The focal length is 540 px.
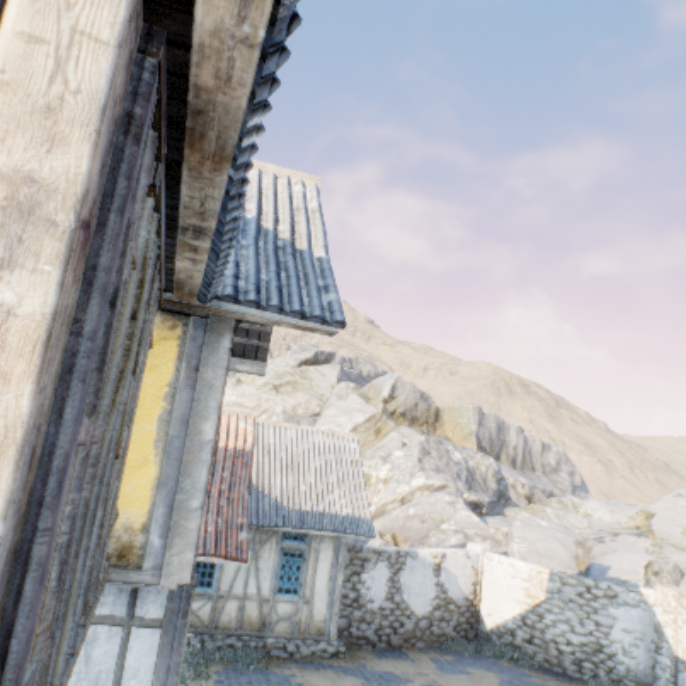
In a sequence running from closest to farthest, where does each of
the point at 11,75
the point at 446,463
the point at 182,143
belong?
the point at 11,75 < the point at 182,143 < the point at 446,463

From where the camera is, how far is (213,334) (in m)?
6.26

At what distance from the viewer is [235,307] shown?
19.6ft

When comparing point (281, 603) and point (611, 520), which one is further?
point (611, 520)

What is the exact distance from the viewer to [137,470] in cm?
568

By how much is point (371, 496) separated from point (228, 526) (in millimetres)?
19609

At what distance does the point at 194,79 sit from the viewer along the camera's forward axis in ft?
7.13

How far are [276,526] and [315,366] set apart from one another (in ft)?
120

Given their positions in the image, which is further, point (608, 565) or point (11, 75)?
point (608, 565)

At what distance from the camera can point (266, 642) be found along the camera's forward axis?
15.1 metres

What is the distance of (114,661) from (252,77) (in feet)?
20.5

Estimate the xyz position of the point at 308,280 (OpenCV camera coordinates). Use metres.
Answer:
(-0.44, -0.78, 6.73)

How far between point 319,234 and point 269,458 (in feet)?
35.9

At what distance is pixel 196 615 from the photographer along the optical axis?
1473 cm

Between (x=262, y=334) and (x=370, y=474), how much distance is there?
74.5 ft

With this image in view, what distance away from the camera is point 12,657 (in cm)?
156

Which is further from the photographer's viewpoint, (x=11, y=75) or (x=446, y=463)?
(x=446, y=463)

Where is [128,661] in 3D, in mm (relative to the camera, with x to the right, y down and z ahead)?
(-2378, 3506, 5890)

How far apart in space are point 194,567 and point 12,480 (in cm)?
519

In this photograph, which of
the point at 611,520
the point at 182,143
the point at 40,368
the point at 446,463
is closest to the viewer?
the point at 40,368

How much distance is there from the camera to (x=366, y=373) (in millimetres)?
60572

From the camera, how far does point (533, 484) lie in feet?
122

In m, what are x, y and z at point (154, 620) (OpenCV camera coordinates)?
(-2.13, 3.11, 6.00)
